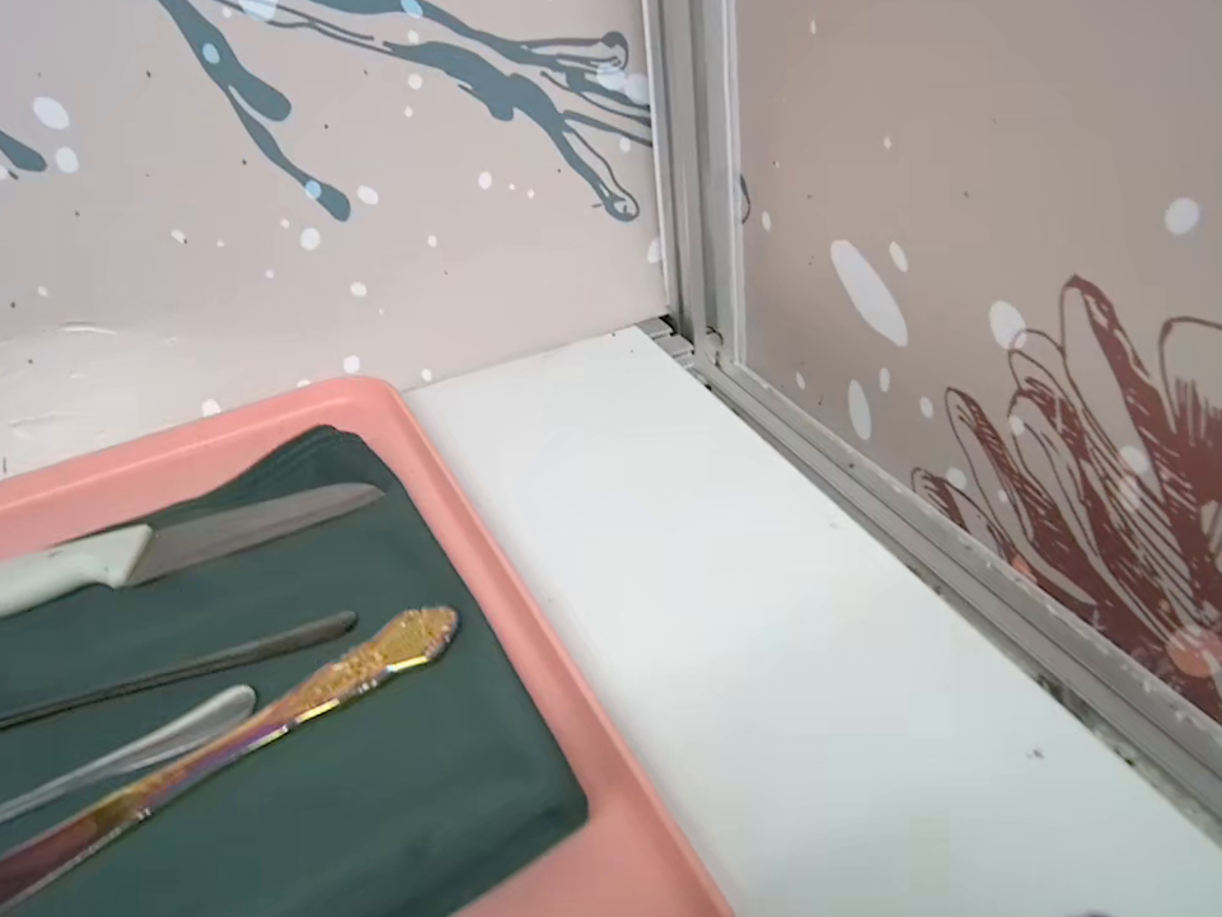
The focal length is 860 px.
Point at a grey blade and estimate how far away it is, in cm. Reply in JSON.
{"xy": [256, 524], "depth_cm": 36.6}
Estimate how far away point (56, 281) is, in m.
0.455
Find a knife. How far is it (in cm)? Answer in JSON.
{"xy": [129, 556], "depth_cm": 35.2}
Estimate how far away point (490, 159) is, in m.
0.527
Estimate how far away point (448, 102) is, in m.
0.507
